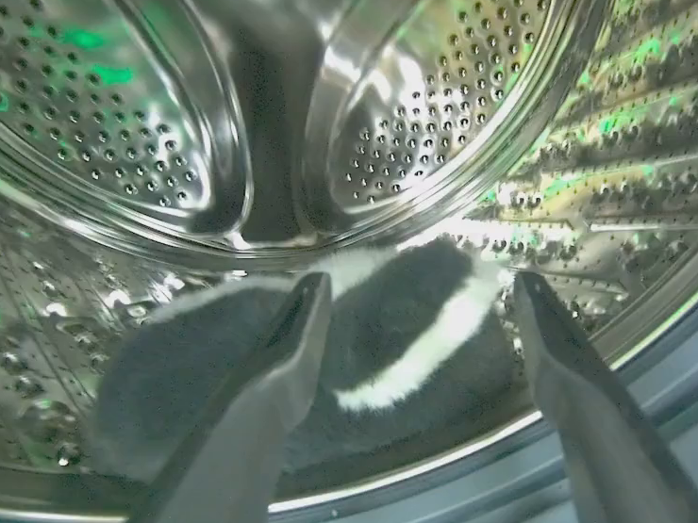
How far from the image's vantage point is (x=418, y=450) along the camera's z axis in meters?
0.204

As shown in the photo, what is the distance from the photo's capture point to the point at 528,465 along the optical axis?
7.09 inches

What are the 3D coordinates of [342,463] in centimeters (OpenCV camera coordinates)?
(-0.3, 8.8, 20.5)

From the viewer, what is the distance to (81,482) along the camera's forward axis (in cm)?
18.0

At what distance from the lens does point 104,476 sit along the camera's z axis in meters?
0.186

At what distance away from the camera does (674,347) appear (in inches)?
6.18

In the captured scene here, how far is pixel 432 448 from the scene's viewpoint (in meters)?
0.203

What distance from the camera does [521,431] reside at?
19.1 centimetres

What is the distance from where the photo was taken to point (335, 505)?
0.194 meters

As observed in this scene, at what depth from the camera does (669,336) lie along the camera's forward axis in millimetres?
160

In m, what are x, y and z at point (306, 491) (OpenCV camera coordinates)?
(-0.018, 0.095, 0.198)
